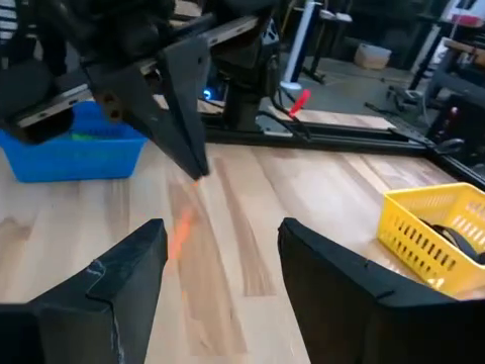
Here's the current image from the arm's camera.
Which side of the frame should the arm head for if it wants to touch the yellow basket at pixel x=455, y=206: right or left?
Answer:
Right
Hooking the yellow basket at pixel x=455, y=206 and towing it leftward across the picture would take it which way, toward the centre or away from the centre?
Answer:
Toward the centre
For someone being photographed and looking back at this camera, is the teal-blue basket at pixel x=64, y=160 on their left or right?
Answer:
Right
